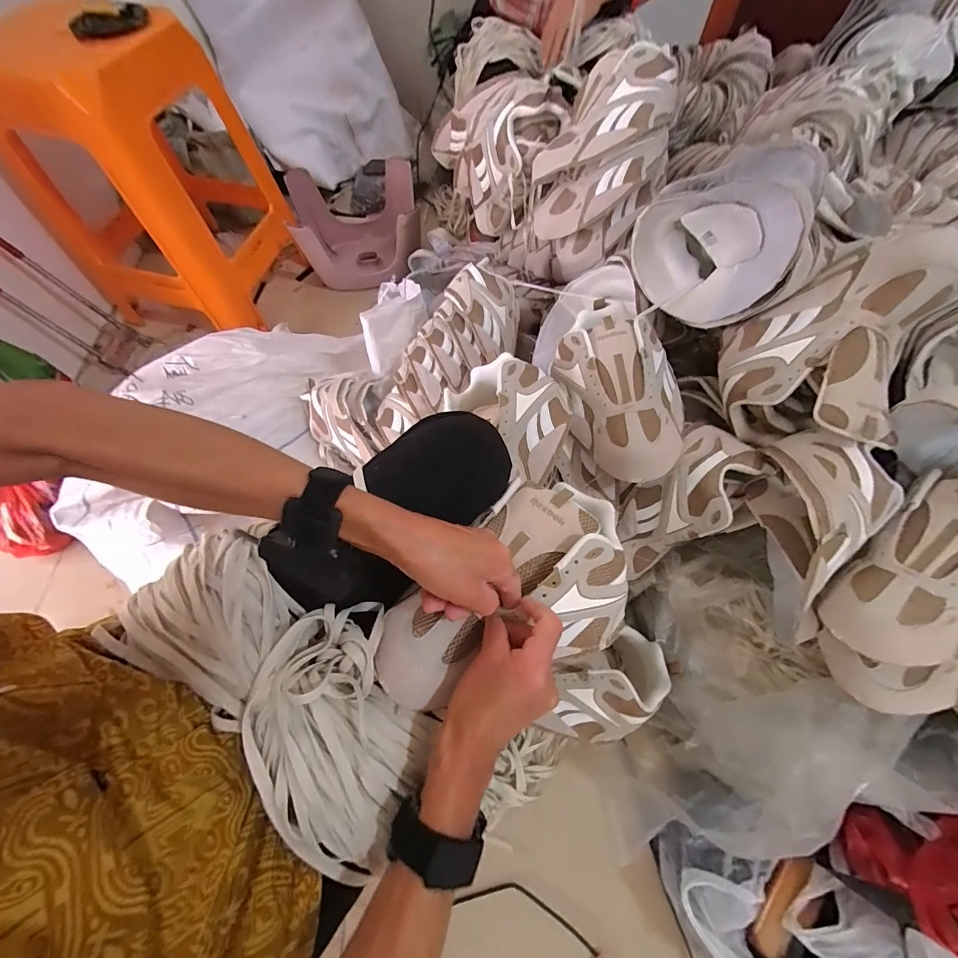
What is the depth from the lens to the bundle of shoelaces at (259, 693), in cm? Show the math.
Opposite edges: (134, 593), (383, 860)
Actual size across the view ~ 28.1 cm
Size in the image = sqrt((383 - 134)**2 + (860 - 593)**2) = 365 px
Focal length ~ 400 px
Distance from the camera = focal length * actual size / size in the image = 400 * 28.1 / 365 = 30.8 cm
